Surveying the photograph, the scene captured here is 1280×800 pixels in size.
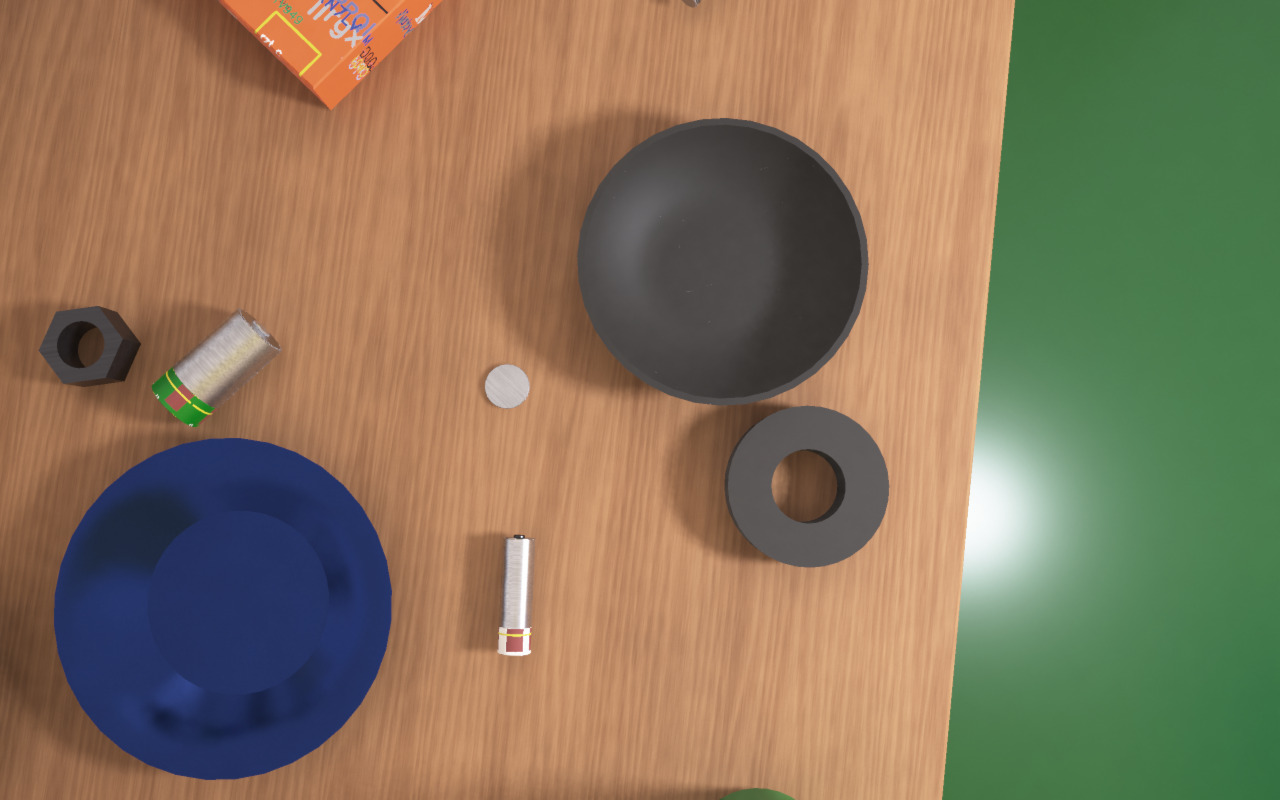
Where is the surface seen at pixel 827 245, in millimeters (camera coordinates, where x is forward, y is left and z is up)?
(458, -83, 69)

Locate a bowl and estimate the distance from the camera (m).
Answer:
(722, 261), 0.468 m

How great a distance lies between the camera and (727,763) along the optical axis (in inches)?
17.91

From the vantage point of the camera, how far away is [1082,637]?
107.5cm

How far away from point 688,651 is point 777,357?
136mm

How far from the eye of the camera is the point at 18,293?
470 mm

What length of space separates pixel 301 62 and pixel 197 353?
0.134 m

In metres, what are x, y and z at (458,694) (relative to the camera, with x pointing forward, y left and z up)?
(0.457, 0.080, -0.130)

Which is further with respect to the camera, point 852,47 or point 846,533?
point 852,47

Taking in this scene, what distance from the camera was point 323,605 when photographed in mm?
456

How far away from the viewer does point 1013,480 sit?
1087 mm

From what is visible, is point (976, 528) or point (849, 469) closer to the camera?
point (849, 469)

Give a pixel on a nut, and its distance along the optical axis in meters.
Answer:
[70, 336], 0.460 meters

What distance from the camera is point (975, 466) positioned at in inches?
42.85

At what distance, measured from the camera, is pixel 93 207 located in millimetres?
473

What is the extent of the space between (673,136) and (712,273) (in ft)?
0.206

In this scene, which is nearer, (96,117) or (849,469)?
(849,469)

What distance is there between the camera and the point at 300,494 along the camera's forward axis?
45.1 cm

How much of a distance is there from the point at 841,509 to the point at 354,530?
0.689ft
